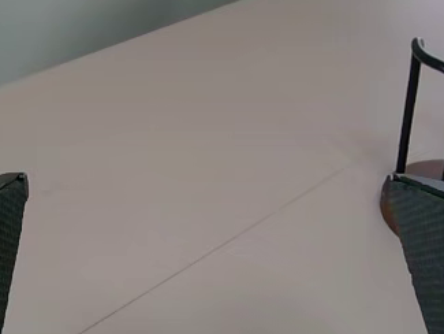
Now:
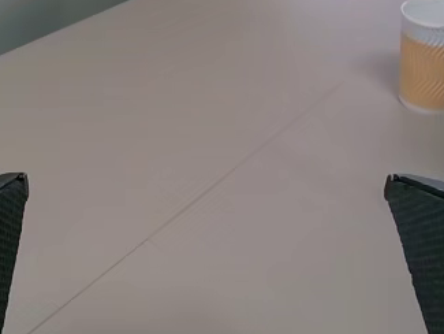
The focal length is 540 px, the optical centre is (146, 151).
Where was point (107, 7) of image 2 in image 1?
[216, 6]
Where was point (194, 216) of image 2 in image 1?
[298, 212]
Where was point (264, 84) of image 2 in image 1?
[376, 89]
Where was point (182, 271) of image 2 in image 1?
[283, 263]
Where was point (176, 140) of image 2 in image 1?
[282, 137]
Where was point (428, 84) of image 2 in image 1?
out of view
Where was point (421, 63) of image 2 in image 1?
out of view
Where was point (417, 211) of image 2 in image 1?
on the gripper
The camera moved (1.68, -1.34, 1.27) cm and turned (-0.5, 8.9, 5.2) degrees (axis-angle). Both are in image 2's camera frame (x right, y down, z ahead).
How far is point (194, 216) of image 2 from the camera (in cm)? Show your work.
Match in image 1: (298, 212)
Lens distortion: small
Without the rotation = (298, 212) rotated by (0.5, -8.9, -5.2) degrees = (215, 196)
Disparity in x = 215 - 194 = 21 px
Pixels from centre = 215 - 146 = 69 px
Depth = (focal length * move right - pixels from centre * move ahead) / disparity = (540 * 1.68 - 69 * 1.27) / 21 = (907.2 - 87.63) / 21 = 819.57 / 21 = 39.0 cm
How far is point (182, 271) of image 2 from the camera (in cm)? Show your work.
Match in image 1: (283, 263)
Lens distortion: small
Without the rotation = (283, 263) rotated by (0.5, -8.9, -5.2) degrees = (205, 246)
Disparity in y = 246 - 271 = -25 px
Pixels from centre = 246 - 151 = 95 px
Depth = (focal length * move down - pixels from centre * move ahead) / disparity = (540 * (-1.34) - 95 * 1.27) / (-25) = (-723.6 - 120.65) / (-25) = -844.25 / (-25) = 33.8 cm
